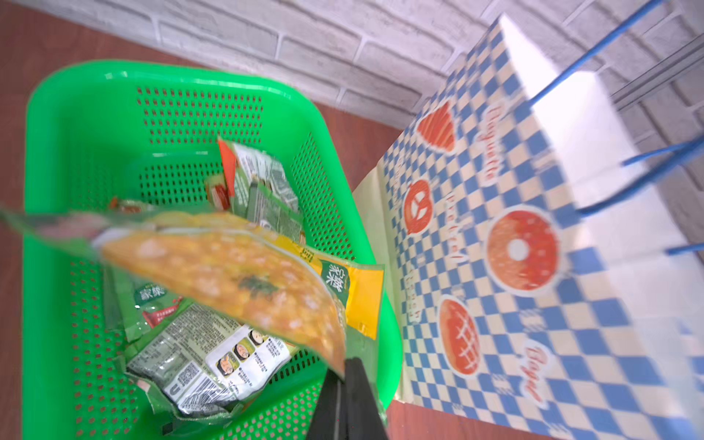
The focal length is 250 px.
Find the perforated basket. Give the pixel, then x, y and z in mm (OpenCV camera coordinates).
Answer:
(95, 76), at (-229, -127, 223)

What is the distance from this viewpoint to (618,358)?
11.6 cm

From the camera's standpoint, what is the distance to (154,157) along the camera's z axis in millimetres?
307

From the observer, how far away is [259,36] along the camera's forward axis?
407 mm

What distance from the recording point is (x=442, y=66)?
0.473m

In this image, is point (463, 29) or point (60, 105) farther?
point (463, 29)

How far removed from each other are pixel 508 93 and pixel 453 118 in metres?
0.048

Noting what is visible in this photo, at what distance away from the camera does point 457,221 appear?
0.198 metres

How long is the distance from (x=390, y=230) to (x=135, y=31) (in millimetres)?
481

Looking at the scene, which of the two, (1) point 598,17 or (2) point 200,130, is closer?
(2) point 200,130

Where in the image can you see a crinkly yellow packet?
(228, 274)

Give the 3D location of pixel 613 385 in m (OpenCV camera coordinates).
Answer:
(0.127, 0.071, 0.117)

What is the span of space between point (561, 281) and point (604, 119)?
197 millimetres

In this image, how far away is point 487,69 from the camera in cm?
18.4

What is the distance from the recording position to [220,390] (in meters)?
0.224

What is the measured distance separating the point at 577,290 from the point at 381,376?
17.0 cm

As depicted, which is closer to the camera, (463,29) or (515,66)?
(515,66)

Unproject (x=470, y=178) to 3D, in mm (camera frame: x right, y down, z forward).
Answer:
(95, -34, 189)

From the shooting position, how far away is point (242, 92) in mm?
294
